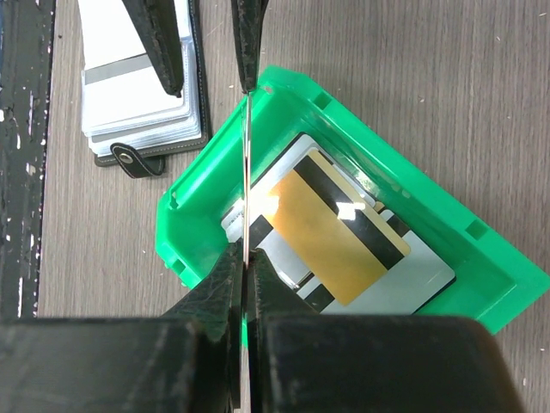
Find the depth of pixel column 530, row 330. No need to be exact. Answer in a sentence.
In camera coordinates, pixel column 530, row 330 has a depth of 22 cm.
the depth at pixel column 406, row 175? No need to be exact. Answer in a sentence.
Pixel column 406, row 175 appears at a camera distance of 17 cm.
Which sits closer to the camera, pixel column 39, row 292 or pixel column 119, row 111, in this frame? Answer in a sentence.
Looking at pixel column 39, row 292 and pixel column 119, row 111, the camera sits closer to pixel column 119, row 111.
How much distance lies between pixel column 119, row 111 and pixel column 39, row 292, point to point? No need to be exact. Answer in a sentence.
Pixel column 39, row 292 lies at a distance from pixel column 119, row 111 of about 18 cm.
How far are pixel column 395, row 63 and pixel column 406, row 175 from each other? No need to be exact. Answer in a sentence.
The estimated distance from pixel column 406, row 175 to pixel column 395, row 63 is 11 cm.
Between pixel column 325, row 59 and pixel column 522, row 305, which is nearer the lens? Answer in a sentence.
Pixel column 522, row 305 and pixel column 325, row 59 differ in depth, and the closer of them is pixel column 522, row 305.
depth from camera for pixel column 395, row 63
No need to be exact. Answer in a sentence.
Looking through the camera, pixel column 395, row 63 is about 25 cm away.
